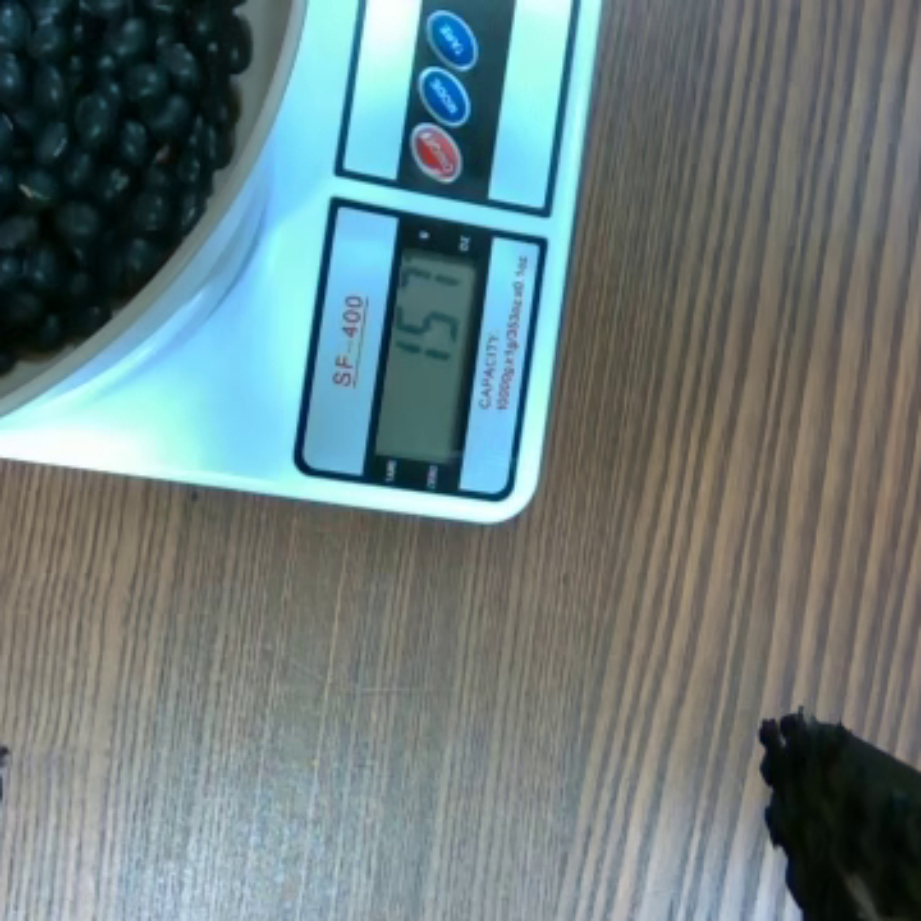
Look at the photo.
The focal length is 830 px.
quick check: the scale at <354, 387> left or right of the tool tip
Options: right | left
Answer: left
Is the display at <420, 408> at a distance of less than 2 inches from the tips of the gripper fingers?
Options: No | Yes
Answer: No
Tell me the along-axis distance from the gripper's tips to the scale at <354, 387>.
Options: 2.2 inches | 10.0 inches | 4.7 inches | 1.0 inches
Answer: 4.7 inches
